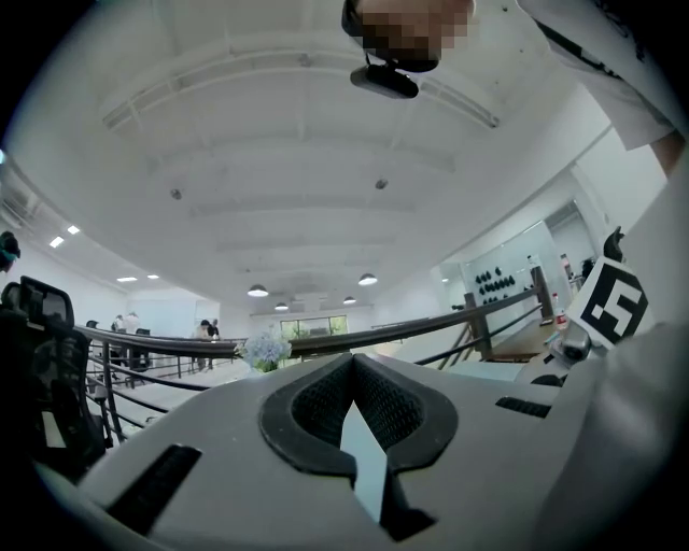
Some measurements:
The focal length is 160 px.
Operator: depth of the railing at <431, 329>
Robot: 907 millimeters
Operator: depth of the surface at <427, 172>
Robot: 2531 millimeters
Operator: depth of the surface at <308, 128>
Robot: 1704 millimeters
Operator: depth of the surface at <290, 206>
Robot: 2962 millimeters
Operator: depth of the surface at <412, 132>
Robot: 1851 millimeters
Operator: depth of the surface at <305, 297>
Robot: 5733 millimeters
